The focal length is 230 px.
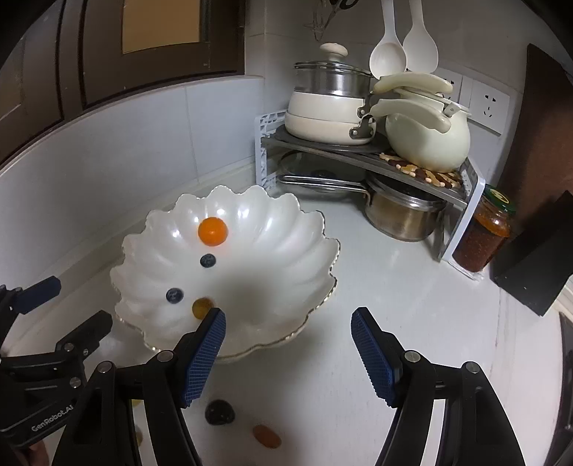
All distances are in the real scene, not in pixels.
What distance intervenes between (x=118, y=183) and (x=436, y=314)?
524 millimetres

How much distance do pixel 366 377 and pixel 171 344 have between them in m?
0.203

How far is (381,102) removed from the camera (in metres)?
0.271

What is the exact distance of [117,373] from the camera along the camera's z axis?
5.5cm

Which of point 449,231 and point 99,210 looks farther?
point 449,231

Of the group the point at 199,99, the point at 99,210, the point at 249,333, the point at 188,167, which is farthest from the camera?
the point at 188,167

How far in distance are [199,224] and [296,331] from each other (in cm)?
23.4

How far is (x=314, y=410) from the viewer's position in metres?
0.170

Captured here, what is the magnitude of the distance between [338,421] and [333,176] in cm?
44.9

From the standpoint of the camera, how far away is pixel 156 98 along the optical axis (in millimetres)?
274

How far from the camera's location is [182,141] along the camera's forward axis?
0.354 meters

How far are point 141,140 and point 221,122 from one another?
16.3 centimetres

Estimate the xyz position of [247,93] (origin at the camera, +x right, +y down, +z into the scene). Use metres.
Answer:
(-0.080, -0.290, 0.402)

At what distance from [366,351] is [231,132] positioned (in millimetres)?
453

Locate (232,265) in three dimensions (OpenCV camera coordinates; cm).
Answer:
(-7.7, 4.6, 31.2)

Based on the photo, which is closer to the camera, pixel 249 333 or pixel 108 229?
pixel 249 333

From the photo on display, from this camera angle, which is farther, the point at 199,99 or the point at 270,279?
the point at 199,99

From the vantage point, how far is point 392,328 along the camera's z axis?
242 millimetres

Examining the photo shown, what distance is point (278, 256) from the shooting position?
0.324 m

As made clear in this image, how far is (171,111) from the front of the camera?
0.307 m

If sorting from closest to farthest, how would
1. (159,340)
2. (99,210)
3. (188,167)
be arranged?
(159,340) < (99,210) < (188,167)

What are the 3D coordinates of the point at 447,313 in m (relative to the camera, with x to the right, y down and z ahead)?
(0.232, 0.111, 0.252)

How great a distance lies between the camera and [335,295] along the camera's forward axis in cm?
28.5
